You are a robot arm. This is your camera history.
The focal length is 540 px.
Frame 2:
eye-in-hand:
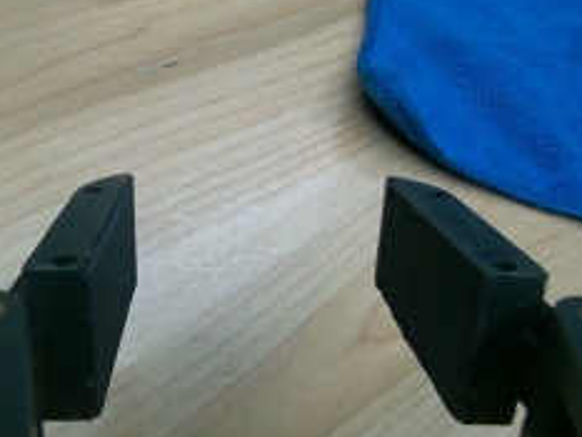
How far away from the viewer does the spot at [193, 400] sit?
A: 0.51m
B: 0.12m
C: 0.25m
B

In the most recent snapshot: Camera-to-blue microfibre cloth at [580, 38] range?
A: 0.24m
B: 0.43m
A

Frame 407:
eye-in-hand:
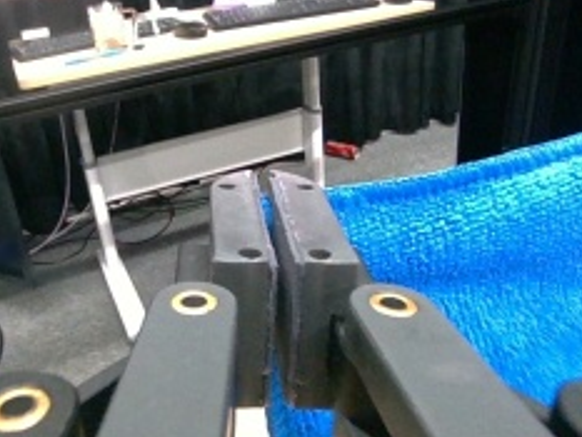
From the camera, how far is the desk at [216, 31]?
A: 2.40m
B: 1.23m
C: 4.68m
B

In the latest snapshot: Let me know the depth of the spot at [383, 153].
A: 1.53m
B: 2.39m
B

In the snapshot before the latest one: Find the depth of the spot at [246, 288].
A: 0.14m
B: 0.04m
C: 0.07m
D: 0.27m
A

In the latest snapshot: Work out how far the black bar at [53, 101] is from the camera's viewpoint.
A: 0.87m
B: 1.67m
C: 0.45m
A

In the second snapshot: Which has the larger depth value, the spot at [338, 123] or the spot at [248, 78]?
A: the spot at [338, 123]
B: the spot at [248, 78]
A

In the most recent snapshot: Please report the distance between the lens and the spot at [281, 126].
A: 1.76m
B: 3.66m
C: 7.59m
A

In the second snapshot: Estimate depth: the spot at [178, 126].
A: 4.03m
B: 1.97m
B

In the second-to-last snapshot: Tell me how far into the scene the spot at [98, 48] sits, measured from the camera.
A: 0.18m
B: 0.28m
A

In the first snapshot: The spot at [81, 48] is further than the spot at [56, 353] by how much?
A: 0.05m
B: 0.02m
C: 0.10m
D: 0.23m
C

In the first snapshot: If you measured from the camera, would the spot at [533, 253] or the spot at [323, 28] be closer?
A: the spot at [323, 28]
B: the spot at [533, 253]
B

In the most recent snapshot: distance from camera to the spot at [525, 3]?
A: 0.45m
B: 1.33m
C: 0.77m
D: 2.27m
B

